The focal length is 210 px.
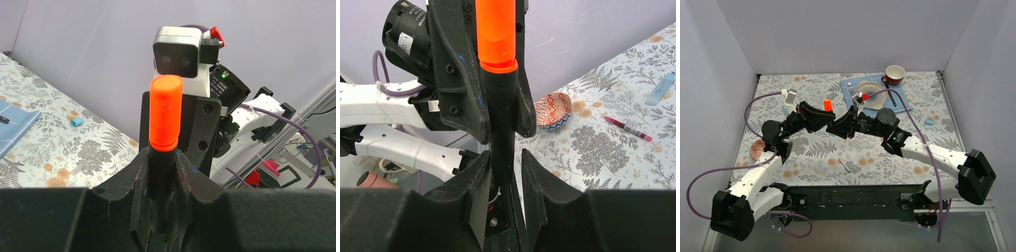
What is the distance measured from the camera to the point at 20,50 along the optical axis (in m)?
0.787

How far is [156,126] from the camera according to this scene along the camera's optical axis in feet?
0.340

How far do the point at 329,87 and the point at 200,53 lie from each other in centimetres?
73.3

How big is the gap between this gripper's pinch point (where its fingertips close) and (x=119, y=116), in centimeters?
72.0

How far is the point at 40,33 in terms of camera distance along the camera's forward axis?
75.5 cm

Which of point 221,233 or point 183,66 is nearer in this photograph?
point 221,233

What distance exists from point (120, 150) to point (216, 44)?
59.5 cm

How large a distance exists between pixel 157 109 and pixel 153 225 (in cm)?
8.2

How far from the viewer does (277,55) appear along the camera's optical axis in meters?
0.688

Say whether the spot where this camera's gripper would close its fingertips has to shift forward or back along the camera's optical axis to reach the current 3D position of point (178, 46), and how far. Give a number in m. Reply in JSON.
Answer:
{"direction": "forward", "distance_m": 0.026}

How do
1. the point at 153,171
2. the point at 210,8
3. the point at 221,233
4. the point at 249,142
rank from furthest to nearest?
1. the point at 210,8
2. the point at 249,142
3. the point at 153,171
4. the point at 221,233

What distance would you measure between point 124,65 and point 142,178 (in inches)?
28.94

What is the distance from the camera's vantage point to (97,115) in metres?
0.850

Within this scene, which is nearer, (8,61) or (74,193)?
(74,193)

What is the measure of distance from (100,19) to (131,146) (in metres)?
0.466

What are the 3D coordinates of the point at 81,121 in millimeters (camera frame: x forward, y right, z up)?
(692, -279, 23)

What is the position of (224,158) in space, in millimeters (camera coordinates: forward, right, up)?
(541, 161, -81)

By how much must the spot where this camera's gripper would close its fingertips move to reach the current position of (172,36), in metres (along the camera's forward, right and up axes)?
(0.028, 0.009, 0.097)

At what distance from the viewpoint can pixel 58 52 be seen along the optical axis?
774mm

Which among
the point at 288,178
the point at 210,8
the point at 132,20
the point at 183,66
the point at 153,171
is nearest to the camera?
the point at 153,171

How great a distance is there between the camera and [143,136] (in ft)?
0.603

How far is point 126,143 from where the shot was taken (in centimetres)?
77.5

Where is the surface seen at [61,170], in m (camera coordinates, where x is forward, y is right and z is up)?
(0.510, -0.253, -0.107)

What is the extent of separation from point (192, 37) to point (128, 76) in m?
0.636

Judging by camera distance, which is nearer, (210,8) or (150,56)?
(210,8)

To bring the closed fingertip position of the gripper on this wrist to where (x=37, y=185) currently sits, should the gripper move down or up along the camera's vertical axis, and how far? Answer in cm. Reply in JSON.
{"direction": "down", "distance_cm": 10.7}

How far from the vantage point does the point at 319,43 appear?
0.659 m
